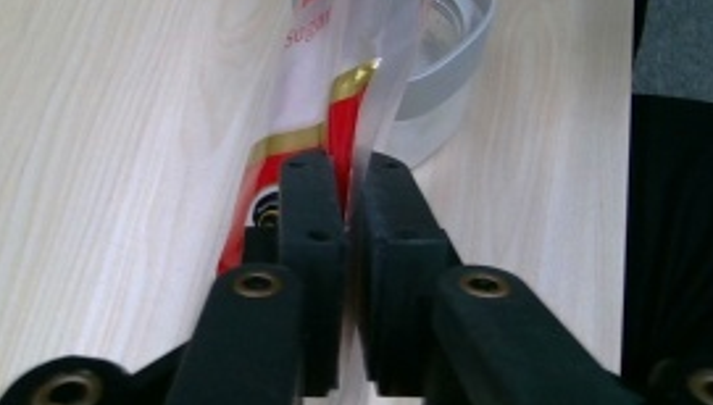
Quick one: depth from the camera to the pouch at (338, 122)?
That's 4.7 inches.
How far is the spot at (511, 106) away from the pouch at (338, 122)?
About 10.2 inches.
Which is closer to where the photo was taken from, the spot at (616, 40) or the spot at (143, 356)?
Should be the spot at (143, 356).
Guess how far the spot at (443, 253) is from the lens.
Somewhere near 3.2 inches.
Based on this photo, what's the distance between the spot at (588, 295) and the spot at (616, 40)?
6.6 inches or so.
